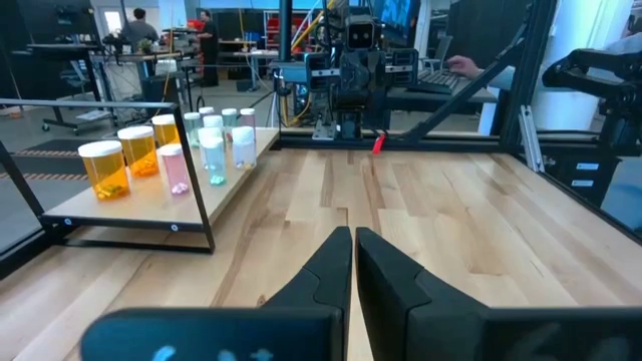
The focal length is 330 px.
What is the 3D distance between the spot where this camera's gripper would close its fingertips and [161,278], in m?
0.252

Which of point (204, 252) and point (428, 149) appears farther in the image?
point (428, 149)

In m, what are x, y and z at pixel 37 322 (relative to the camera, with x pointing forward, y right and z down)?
(0.253, -0.225, 0.109)

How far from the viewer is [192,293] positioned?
284 millimetres

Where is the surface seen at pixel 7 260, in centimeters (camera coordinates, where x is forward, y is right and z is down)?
(30.3, -29.8, 7.2)

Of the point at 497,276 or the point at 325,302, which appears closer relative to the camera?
the point at 325,302

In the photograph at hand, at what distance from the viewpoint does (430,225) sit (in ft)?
1.193

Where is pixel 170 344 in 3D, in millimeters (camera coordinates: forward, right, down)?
(35, -17, 18)

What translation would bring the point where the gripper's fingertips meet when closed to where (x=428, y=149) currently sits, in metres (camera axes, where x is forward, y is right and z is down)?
(0.440, 0.168, -0.076)

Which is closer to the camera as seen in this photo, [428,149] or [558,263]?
[558,263]

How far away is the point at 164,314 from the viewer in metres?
0.034

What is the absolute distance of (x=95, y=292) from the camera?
279mm

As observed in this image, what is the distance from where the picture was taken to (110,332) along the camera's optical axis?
0.035 m

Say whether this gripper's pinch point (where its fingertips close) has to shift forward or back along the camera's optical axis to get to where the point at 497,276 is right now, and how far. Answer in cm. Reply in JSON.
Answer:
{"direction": "forward", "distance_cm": 18.6}

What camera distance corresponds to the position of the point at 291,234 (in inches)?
13.73

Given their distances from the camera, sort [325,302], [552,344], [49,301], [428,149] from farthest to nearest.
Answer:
[428,149] > [49,301] > [325,302] > [552,344]

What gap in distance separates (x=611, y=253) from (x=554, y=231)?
0.168ft

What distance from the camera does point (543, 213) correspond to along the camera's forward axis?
0.389 metres

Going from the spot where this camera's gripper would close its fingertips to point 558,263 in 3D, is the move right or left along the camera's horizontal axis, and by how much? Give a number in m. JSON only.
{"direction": "right", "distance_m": 0.217}

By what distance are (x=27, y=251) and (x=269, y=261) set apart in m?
0.241

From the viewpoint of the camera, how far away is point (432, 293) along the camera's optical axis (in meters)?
0.062

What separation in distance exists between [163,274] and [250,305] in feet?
0.303

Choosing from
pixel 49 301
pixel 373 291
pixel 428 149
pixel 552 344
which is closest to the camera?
pixel 552 344

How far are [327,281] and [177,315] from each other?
0.037 m

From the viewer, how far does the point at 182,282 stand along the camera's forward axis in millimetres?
289

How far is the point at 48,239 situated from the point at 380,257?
400 mm

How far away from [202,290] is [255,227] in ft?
0.303
